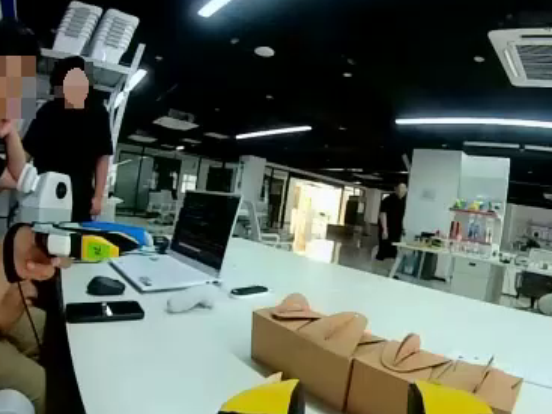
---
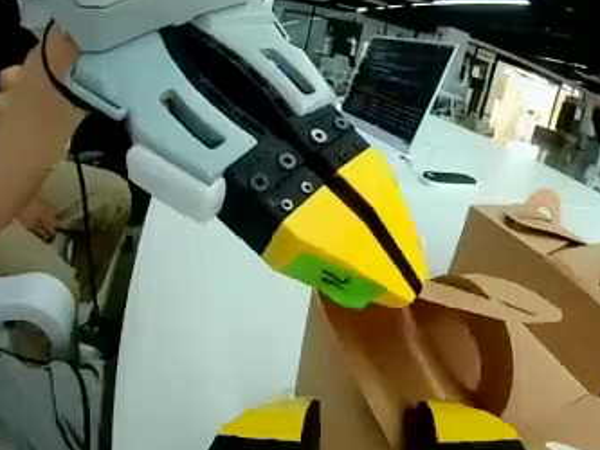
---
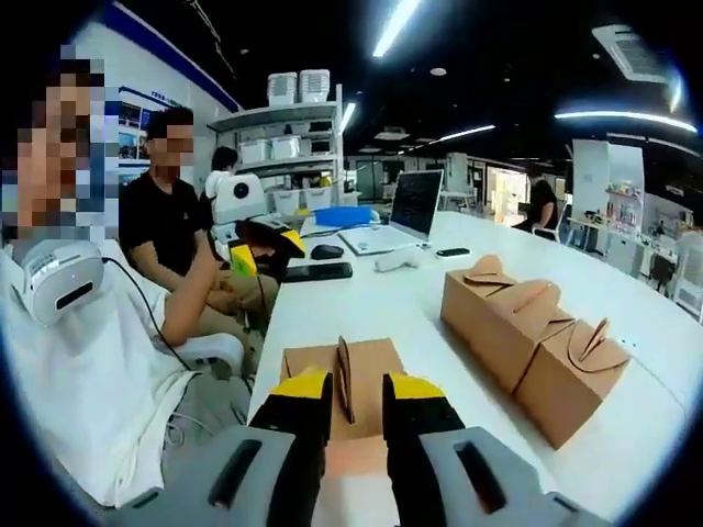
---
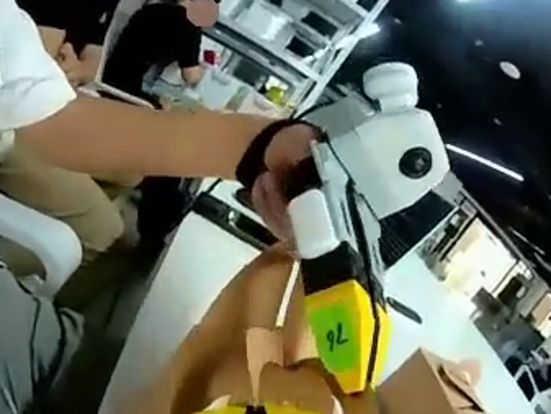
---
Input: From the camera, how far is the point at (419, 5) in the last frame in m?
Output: 2.85
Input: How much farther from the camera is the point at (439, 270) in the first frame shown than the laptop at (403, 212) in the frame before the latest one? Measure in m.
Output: 3.20
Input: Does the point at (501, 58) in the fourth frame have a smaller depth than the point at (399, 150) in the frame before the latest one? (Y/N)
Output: Y
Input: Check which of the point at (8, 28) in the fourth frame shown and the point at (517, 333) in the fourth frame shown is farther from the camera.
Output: point at (517, 333) in the fourth frame shown
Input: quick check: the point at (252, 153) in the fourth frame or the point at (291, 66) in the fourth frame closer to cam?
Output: point at (252, 153) in the fourth frame
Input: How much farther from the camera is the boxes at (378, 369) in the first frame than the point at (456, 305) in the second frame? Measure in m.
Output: 0.19
